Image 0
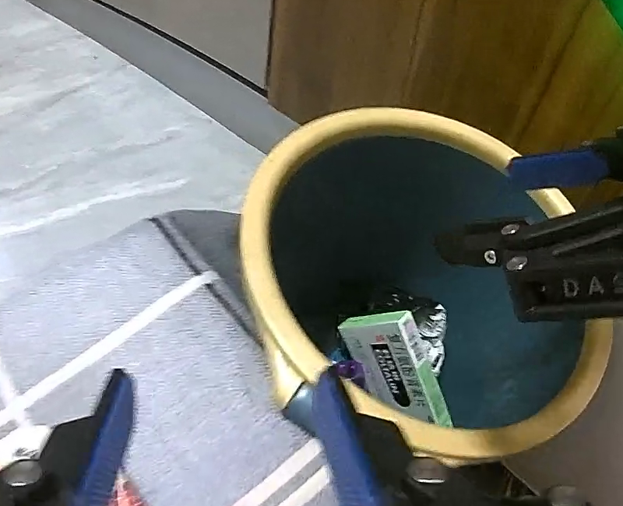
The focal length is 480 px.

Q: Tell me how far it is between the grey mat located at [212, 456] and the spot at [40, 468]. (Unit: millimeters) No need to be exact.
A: 170 millimetres.
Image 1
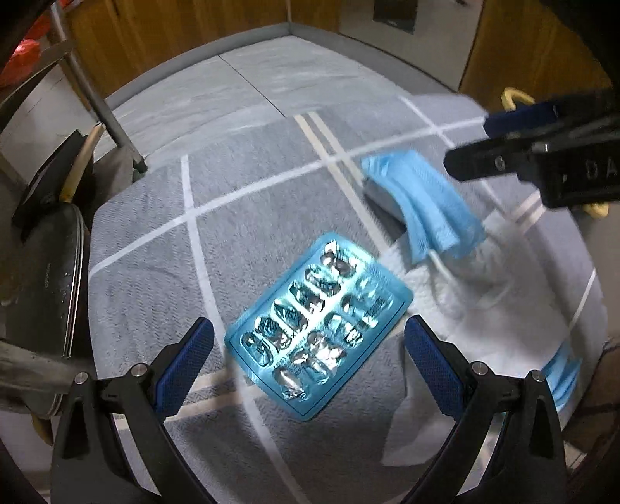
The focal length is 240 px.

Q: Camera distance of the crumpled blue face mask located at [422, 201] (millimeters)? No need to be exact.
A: 126 millimetres.
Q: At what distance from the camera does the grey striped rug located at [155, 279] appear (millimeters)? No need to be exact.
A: 146 millimetres.
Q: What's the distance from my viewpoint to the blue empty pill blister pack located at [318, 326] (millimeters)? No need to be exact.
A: 124 millimetres.
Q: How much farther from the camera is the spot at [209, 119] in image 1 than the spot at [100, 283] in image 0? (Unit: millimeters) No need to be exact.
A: 318 millimetres.
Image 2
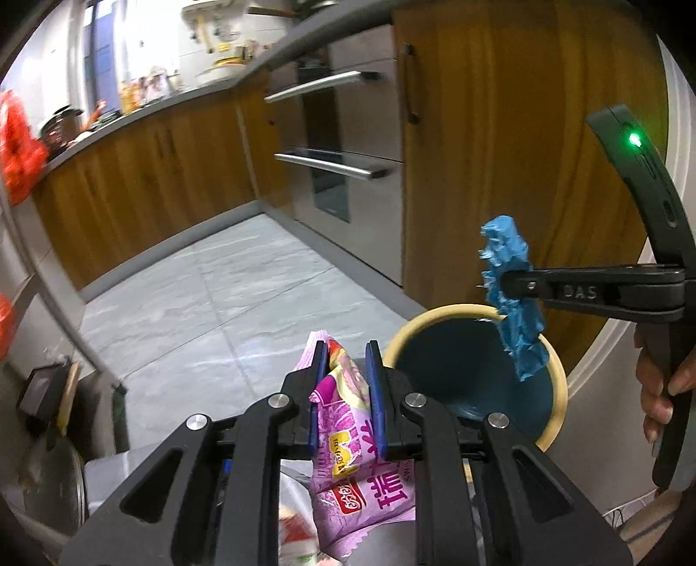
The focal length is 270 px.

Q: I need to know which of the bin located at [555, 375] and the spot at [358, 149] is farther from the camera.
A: The spot at [358, 149].
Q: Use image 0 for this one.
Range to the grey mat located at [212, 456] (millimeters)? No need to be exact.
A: 223 millimetres.
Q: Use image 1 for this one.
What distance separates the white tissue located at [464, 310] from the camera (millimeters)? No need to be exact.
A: 129 millimetres.
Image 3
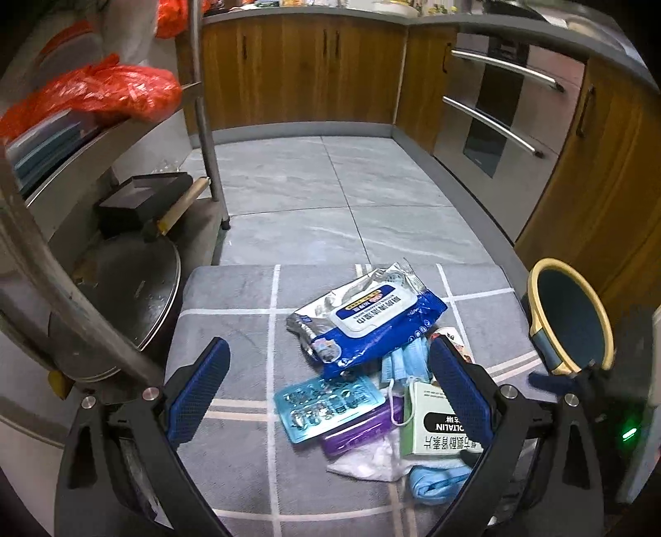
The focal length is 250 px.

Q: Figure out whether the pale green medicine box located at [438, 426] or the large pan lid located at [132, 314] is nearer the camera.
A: The pale green medicine box.
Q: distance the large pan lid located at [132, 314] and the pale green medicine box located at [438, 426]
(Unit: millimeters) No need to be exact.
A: 400 millimetres.
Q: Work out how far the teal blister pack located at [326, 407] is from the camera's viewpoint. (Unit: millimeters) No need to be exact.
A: 217 millimetres.
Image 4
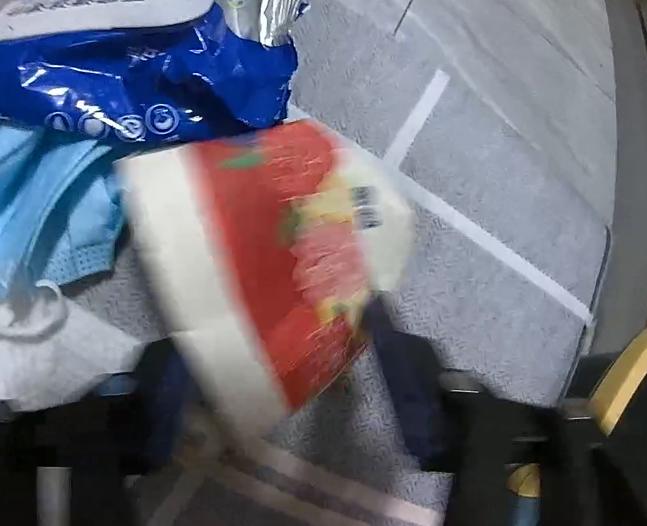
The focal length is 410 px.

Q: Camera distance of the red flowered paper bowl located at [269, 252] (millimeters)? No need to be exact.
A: 108 millimetres.
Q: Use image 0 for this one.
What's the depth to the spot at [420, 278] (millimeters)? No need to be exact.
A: 463 millimetres.
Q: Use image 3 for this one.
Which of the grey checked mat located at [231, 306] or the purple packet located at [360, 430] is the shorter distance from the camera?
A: The purple packet.
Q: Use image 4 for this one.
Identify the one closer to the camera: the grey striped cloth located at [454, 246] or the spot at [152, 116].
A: The spot at [152, 116].
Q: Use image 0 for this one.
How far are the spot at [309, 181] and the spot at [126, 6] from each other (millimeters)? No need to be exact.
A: 573 millimetres.
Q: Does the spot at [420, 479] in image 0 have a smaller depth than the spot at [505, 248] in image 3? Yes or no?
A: Yes.
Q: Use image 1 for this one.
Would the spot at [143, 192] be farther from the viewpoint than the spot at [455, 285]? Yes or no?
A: Yes.
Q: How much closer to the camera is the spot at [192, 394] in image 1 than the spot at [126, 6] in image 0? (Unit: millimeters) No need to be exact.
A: 561 millimetres.
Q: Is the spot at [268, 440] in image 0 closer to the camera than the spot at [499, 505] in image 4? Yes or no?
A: No.
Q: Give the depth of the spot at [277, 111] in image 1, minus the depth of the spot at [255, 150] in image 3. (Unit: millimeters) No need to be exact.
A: -602 millimetres.
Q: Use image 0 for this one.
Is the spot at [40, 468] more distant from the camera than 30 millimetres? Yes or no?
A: Yes.
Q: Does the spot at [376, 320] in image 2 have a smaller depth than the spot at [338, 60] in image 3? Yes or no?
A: Yes.
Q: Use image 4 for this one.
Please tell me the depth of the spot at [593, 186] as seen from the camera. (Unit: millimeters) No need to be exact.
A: 525 millimetres.
